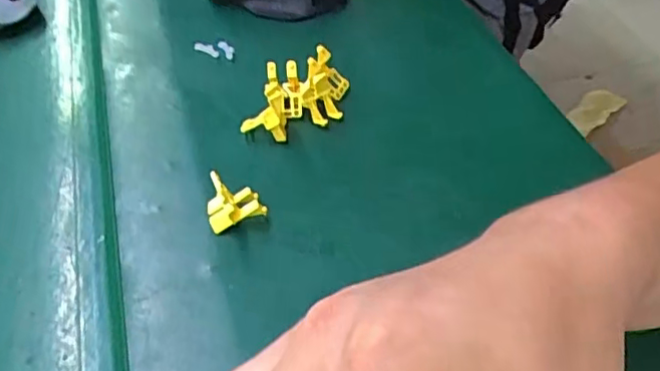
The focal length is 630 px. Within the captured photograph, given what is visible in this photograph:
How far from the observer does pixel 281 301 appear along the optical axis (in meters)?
0.312

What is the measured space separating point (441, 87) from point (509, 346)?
29.6 centimetres

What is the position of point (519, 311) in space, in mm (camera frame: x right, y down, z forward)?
(51, 34, 170)

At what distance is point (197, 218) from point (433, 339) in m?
0.210

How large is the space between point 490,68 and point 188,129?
21.7 cm

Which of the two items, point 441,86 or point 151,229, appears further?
point 441,86

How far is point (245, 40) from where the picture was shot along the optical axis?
46.8 cm

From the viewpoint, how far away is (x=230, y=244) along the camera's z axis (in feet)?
1.090

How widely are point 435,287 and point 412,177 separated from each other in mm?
213

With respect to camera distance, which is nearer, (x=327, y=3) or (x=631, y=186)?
(x=631, y=186)

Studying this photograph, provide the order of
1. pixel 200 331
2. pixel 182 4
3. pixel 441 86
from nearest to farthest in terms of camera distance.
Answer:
pixel 200 331, pixel 441 86, pixel 182 4

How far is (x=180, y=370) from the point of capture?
281mm

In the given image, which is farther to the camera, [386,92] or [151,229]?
[386,92]

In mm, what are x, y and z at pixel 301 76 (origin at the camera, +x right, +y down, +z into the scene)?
(-19, -72, 418)

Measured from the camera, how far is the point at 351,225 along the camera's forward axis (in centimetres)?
34.7

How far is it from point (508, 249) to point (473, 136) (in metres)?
0.236

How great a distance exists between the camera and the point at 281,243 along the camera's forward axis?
335mm

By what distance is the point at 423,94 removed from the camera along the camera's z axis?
16.97 inches

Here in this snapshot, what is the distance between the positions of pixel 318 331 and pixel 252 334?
0.131m

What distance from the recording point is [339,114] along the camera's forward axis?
40.9 cm

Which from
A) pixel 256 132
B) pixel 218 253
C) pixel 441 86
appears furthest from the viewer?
pixel 441 86

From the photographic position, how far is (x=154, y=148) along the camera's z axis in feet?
1.252

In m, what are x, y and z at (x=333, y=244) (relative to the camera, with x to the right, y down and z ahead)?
(0.002, 0.031, 0.336)
